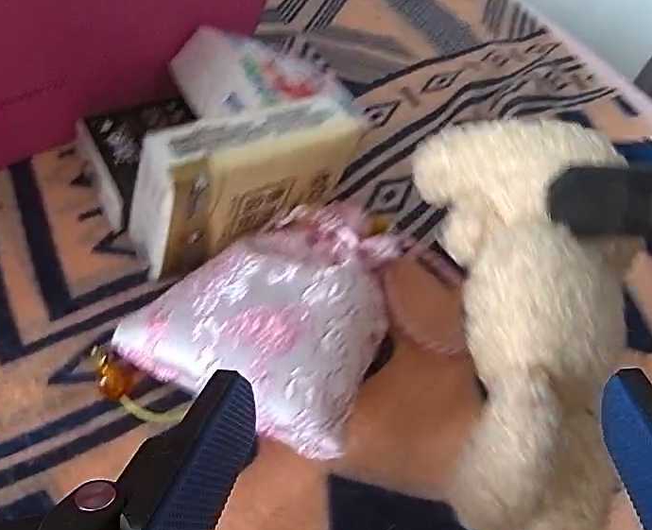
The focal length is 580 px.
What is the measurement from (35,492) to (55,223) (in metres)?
0.09

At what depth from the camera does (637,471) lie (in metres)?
0.09

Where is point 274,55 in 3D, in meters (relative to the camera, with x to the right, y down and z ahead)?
(-0.023, -0.083, 0.224)

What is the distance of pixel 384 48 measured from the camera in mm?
324

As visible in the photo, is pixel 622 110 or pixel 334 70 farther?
pixel 622 110

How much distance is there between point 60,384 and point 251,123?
3.90 inches

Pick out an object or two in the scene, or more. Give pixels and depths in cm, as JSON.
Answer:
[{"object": "beige carton", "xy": [248, 190], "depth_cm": 17.6}]

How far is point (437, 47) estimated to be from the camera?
34.5 centimetres

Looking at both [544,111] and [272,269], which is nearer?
[272,269]

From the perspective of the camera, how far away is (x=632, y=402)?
9.1 centimetres

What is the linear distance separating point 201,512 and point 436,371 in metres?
0.12

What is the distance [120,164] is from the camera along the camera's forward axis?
0.634ft

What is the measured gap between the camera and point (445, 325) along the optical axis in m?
0.21

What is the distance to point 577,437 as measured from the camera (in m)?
0.12

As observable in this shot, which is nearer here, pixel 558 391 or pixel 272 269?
pixel 558 391

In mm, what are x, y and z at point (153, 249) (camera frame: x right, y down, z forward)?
(-56, -4, 183)

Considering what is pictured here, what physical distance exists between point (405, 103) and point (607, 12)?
1.28 meters

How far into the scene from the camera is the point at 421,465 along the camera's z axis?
0.579 ft
